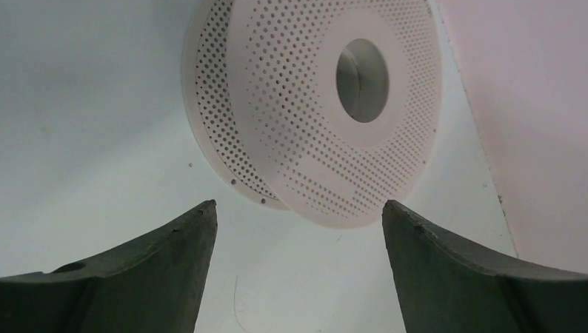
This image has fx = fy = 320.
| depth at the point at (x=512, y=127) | 46.0 cm |
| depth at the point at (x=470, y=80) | 44.3 cm |
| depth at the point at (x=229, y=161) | 23.0 cm |
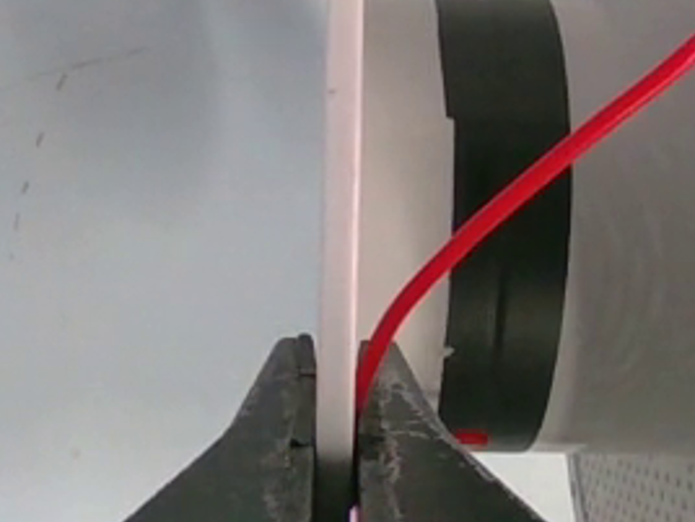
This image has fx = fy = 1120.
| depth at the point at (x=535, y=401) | 17.6 cm |
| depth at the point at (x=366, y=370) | 12.9 cm |
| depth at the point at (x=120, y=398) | 35.2 cm |
